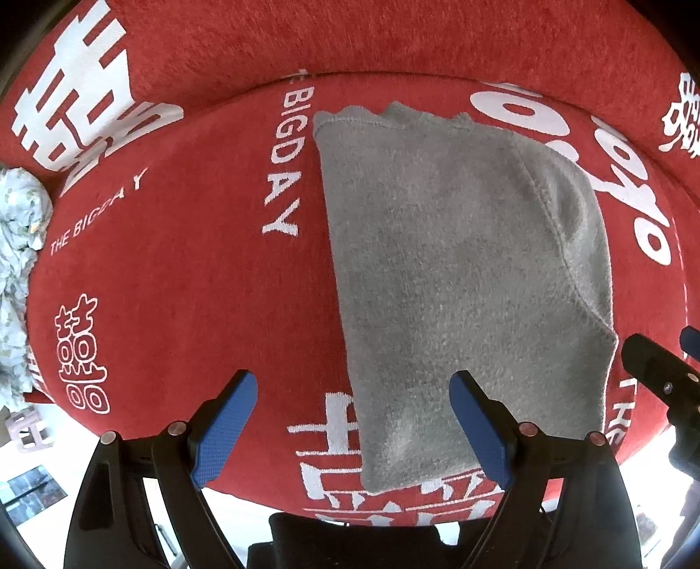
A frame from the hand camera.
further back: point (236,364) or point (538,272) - point (236,364)
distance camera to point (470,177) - 15.6 centimeters
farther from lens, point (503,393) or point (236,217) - point (236,217)
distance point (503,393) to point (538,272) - 7.9 centimeters
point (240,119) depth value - 24.1 centimeters
